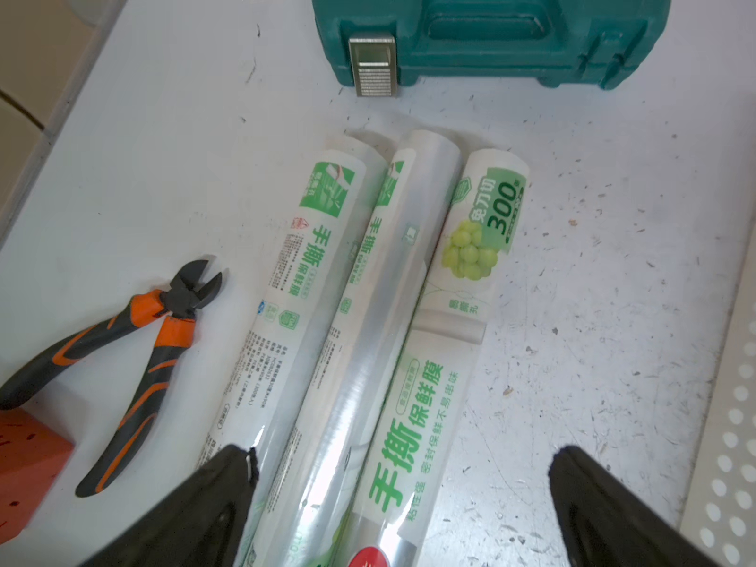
If an outpainting tool extended the scene outward past the side cutters, away from the grape-labelled roll, which border would grow, right or left?
Answer:
left
Suppose someone rolled the grape-labelled roll directly at the side cutters. Would it head toward the left or right of the photo?
Answer:
left
